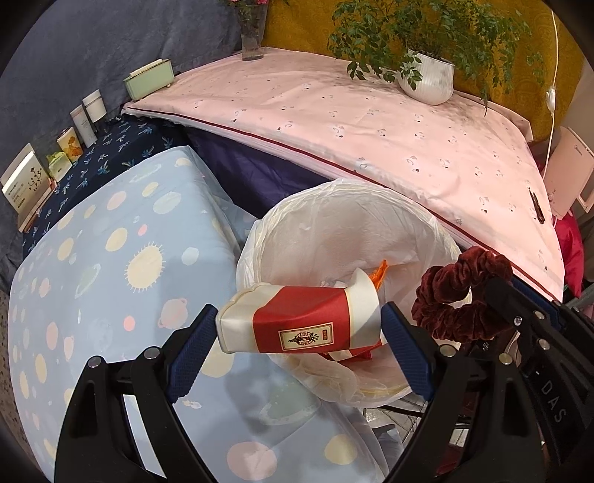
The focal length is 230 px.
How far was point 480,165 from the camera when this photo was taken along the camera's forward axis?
308 millimetres

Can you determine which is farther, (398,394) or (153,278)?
(153,278)

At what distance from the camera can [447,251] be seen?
0.24 m

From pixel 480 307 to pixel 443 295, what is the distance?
0.100 feet

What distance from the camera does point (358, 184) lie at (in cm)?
27.9

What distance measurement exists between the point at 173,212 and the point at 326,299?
272mm

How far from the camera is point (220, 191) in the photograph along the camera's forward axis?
1.852ft

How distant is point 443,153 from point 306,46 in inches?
34.78

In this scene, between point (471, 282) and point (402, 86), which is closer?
point (471, 282)

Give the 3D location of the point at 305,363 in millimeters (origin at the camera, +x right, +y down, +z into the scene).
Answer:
(6, 99, 166)

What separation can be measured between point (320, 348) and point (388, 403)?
10.7 cm

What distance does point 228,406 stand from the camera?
16.3 cm

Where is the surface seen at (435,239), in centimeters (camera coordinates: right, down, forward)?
(17.3, -0.2, 25.0)

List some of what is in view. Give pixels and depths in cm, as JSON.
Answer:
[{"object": "blue planet-print cover", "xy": [111, 260], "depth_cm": 25.0}, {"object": "lined trash bin", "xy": [427, 238], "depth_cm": 26.3}, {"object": "potted plant", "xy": [427, 78], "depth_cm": 38.4}, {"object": "pink cloth", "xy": [353, 123], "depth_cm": 35.7}, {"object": "red-and-white paper cup", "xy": [303, 321], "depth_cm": 10.6}]

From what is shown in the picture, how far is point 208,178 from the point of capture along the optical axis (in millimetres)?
484

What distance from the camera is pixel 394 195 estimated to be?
27.4 centimetres

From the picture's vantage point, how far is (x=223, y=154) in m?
0.69

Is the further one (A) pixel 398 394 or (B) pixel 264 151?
(B) pixel 264 151
